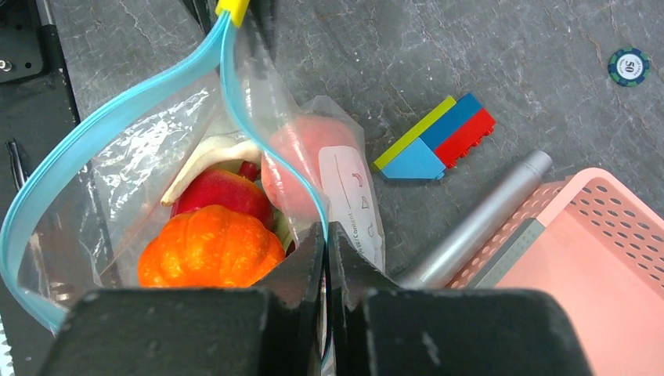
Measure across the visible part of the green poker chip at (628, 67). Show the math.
Real size ≈ 3.9 cm
Endpoints: (628, 48), (628, 86)
Size in pixels = 86 − 48 = 38 px
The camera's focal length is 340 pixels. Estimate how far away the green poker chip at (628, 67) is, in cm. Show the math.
Distance = focal length × real size ÷ size in pixels = 340 × 3.9 ÷ 38 = 34.9 cm
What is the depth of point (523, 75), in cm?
34.6
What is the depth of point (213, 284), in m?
0.173
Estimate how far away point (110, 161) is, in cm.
33.7
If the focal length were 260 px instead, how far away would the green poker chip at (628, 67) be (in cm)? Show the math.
Distance = focal length × real size ÷ size in pixels = 260 × 3.9 ÷ 38 = 26.7 cm
